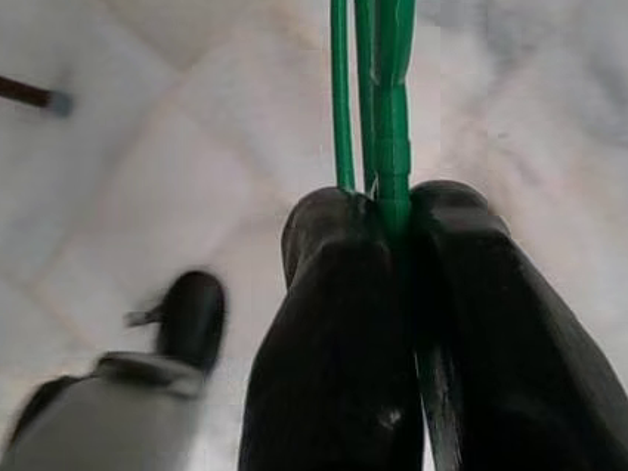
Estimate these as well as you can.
Give me the depth of pixel (523, 180). Tell me briefly.
Answer: Looks like 26.8 inches.
What depth does the camera see pixel (223, 123) at? Tell me briefly.
Answer: Close to 25.4 inches.
how far is it pixel (461, 191) to pixel (223, 123)
Tell me briefly.
Answer: About 23.0 inches, straight-line.
